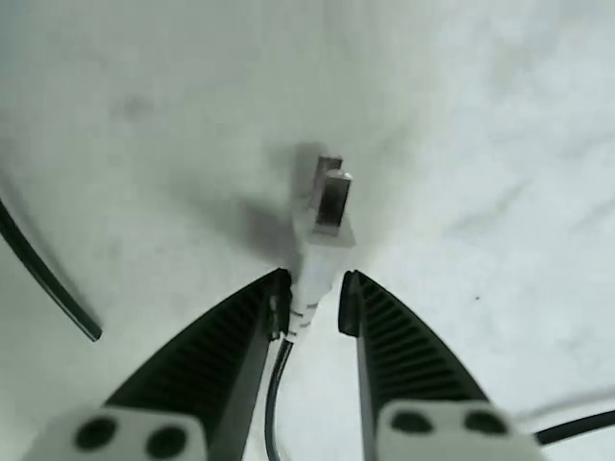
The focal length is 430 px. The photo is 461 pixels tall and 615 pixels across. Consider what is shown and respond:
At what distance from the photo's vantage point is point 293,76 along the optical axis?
0.108 metres

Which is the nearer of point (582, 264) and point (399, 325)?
point (399, 325)

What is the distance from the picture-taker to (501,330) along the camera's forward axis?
5.49 inches

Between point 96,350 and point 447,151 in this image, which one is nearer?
point 447,151

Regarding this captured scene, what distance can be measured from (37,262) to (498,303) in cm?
14.1

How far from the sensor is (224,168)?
0.119 meters

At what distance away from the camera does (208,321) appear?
10.9cm

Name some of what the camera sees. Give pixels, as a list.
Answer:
- white plug [325, 206]

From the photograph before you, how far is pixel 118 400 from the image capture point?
8.4 centimetres

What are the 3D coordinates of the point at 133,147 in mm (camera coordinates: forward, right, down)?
(117, -49, -22)

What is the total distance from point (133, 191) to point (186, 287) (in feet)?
0.111

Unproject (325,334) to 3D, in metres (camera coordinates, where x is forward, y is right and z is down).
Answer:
(0.142, 0.003, 0.034)

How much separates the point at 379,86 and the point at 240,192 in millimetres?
47

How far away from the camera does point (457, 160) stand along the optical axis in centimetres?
11.5

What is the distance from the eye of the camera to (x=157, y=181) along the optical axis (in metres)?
0.121

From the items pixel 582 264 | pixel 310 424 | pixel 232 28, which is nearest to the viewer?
pixel 232 28

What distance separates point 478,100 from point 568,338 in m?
0.086

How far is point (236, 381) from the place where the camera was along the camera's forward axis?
9.2 centimetres
